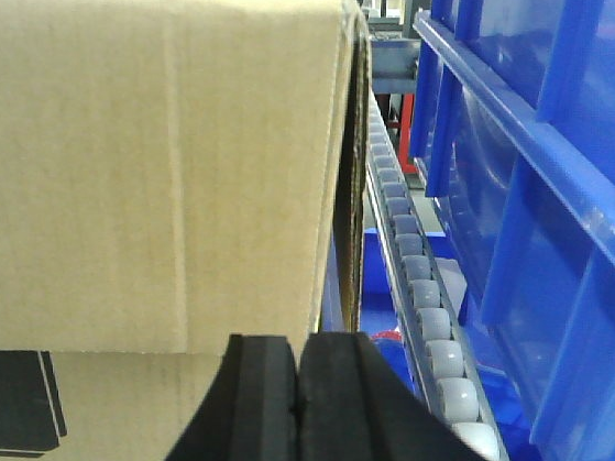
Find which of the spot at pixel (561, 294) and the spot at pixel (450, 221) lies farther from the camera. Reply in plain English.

Probably the spot at pixel (450, 221).

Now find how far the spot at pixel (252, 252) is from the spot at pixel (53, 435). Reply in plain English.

They're about 15cm apart.

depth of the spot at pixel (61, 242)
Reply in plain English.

Roughly 17cm from the viewpoint.

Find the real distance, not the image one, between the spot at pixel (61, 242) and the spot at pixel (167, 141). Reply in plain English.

I get 5cm.

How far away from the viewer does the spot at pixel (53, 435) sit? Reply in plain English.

Somewhere near 25cm.

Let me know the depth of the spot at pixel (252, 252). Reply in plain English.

17cm from the camera.

